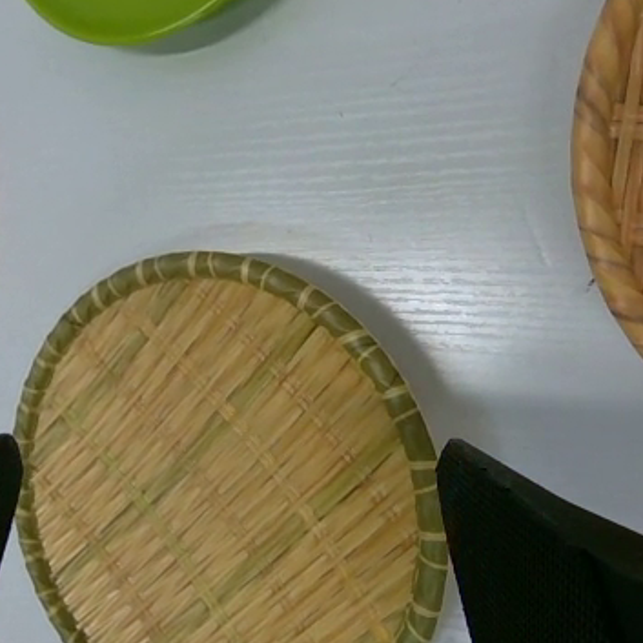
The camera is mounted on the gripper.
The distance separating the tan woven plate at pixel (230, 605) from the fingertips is 5.1in.
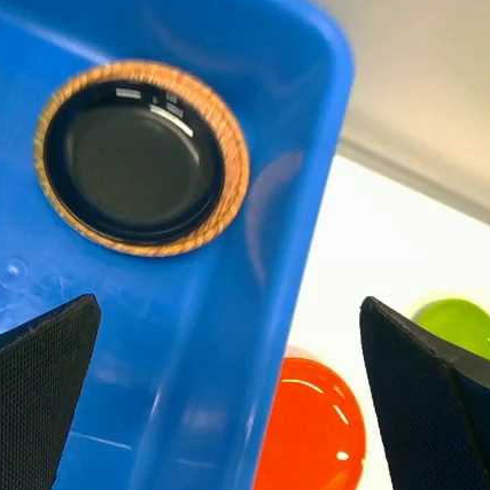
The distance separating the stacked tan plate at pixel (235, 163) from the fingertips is 11.3in.
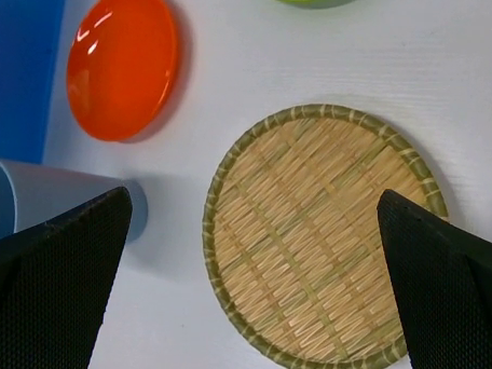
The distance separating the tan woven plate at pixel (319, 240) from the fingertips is 6.1in.
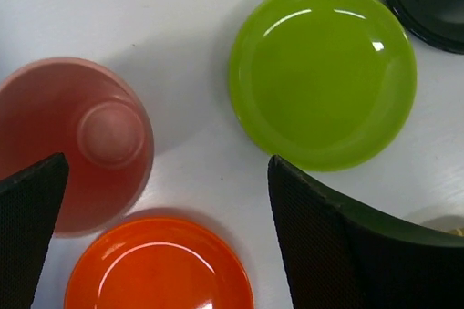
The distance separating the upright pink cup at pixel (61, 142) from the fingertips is 5.5in.
